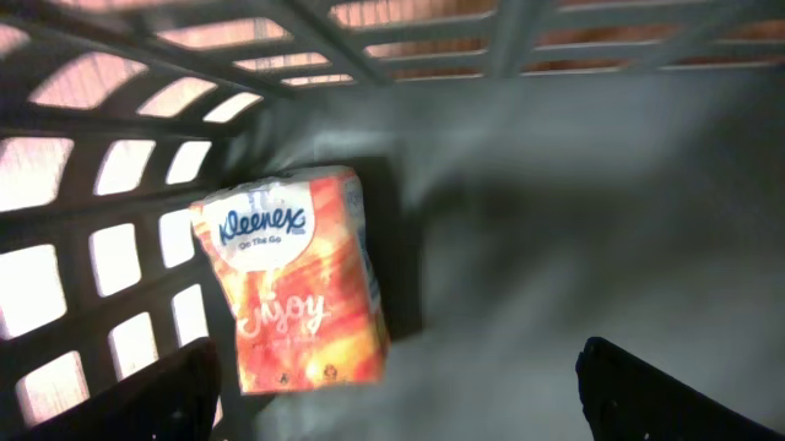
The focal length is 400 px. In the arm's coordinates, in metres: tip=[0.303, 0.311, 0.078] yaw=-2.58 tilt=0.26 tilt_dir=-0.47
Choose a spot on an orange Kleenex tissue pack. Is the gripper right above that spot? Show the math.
Orange Kleenex tissue pack: pixel (279, 227)
Spot straight below the gripper: (414, 272)
Error right in the image ≈ -0.041 m
Error up in the image ≈ 0.023 m
Image right, in the arm's axes = (cos(yaw), sin(yaw)) = (cos(-2.58), sin(-2.58)) = (-0.846, -0.533)
Image up, in the arm's axes = (-sin(yaw), cos(yaw)) = (0.533, -0.846)
Move = error right × image right + error up × image up = -0.041 × (-0.846, -0.533) + 0.023 × (0.533, -0.846) = (0.047, 0.002) m
New position = tip + move = (0.303, 0.311) + (0.047, 0.002) = (0.350, 0.313) m
Distance to move = √(0.047² + 0.002²) = 0.047 m
Lined up (within 0.02 m)? 0.047 ≥ 0.02, so no
